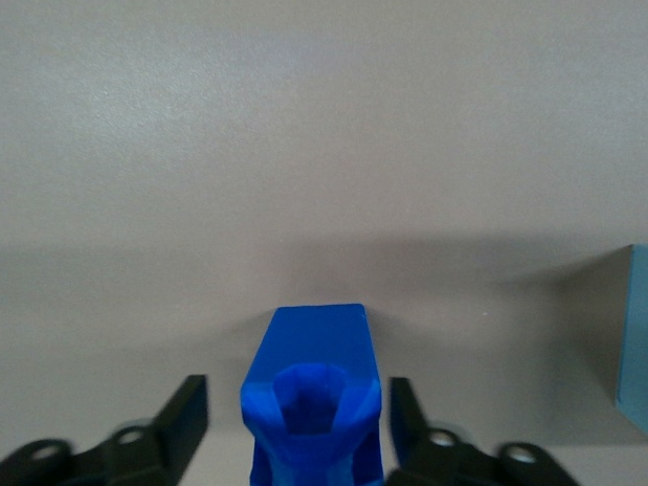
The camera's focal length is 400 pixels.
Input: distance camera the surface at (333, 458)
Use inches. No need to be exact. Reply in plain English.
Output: The picture puts the surface at (333, 458) at a depth of 5 inches.
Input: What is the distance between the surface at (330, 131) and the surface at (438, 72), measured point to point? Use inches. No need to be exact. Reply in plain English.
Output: From the surface at (330, 131) to the surface at (438, 72) it is 2 inches.
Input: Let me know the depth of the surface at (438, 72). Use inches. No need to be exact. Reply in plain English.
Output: Measured from the camera, the surface at (438, 72) is 7 inches away.
